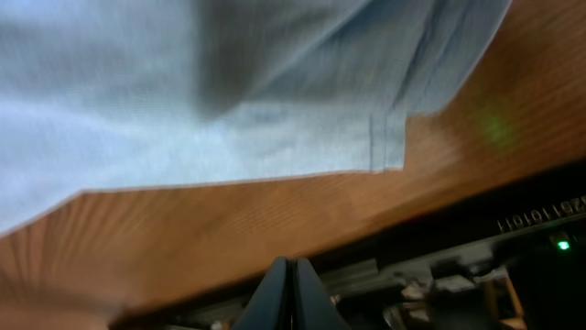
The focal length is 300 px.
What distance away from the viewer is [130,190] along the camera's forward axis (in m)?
0.18

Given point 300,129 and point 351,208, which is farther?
point 351,208

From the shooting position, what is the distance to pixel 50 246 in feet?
0.81

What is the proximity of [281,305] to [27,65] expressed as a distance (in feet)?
0.40

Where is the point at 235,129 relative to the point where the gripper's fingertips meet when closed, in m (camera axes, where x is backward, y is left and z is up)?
(-0.037, 0.024, 0.050)

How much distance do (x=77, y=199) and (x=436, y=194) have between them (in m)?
0.22

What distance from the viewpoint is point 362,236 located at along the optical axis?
20.1 centimetres

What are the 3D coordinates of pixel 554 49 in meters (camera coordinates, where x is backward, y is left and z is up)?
(-0.103, -0.092, 0.040)

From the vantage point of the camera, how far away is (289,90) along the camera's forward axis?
10.7cm

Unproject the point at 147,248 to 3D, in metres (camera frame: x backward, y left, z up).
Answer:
(-0.247, 0.119, -0.071)

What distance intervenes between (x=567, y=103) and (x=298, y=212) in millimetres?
143

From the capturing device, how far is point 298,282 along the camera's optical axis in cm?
7.3

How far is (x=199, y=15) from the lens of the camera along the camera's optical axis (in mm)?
93

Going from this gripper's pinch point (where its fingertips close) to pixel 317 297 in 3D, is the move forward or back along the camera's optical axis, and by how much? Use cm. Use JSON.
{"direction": "back", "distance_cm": 3.0}

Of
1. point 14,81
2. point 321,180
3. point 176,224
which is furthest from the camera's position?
point 176,224

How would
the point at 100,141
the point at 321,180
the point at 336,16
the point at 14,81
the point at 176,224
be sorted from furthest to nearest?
the point at 176,224 > the point at 321,180 > the point at 100,141 > the point at 14,81 > the point at 336,16

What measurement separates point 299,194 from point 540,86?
12.2 cm

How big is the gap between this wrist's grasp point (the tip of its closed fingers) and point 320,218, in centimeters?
10.8

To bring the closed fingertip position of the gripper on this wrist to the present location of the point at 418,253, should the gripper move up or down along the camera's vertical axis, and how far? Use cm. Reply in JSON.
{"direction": "down", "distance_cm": 2.1}

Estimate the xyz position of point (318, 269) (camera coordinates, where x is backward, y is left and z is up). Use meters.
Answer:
(-0.242, -0.023, -0.086)

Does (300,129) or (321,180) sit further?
(321,180)

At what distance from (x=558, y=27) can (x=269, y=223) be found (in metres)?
0.17

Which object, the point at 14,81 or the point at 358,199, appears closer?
the point at 14,81

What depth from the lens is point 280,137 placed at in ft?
0.44

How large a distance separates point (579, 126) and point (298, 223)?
155mm

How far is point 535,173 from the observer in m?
0.14

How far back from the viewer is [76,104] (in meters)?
0.12
